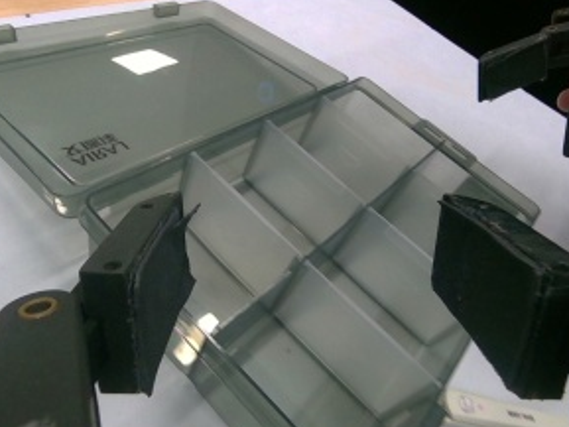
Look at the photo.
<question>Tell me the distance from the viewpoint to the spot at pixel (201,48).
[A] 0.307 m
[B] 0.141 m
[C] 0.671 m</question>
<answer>[A] 0.307 m</answer>
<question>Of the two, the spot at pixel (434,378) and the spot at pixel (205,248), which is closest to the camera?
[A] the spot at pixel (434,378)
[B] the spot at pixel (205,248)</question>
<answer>[A] the spot at pixel (434,378)</answer>
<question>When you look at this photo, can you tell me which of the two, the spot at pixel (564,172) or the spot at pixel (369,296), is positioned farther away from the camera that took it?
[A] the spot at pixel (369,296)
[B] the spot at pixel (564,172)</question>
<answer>[B] the spot at pixel (564,172)</answer>
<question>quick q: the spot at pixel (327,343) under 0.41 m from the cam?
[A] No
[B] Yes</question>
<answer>[B] Yes</answer>
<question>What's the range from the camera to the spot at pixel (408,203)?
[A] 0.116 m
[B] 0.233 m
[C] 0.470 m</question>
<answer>[B] 0.233 m</answer>
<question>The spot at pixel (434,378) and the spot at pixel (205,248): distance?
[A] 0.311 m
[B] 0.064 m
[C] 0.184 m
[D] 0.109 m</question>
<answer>[D] 0.109 m</answer>
